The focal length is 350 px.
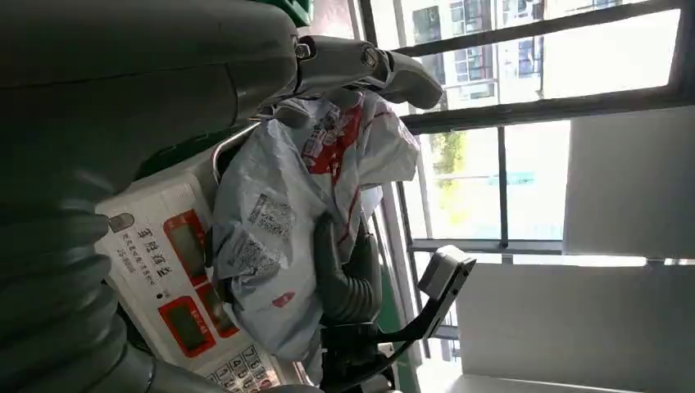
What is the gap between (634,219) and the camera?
6.314 ft

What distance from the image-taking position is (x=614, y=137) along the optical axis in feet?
5.837

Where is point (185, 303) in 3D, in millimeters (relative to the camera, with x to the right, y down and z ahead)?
(-177, 105, 365)

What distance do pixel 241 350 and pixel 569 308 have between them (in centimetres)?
252.1

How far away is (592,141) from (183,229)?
2055 millimetres

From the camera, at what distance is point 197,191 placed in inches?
14.01

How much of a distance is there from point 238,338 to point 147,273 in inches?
5.22

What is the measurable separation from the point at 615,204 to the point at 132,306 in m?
2.276

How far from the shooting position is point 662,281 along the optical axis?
6.900 feet

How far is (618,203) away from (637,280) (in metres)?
0.601

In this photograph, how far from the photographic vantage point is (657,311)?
217.5cm

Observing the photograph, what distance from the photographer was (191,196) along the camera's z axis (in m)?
0.352

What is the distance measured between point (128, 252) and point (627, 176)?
87.92 inches

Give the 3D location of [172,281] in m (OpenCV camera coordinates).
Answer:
(-0.184, 0.079, 0.353)

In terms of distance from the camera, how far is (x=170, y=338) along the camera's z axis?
1.189 ft

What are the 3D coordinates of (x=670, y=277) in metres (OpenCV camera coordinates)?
(1.876, 0.451, 2.083)

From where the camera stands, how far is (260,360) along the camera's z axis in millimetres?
440

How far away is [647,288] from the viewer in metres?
2.140
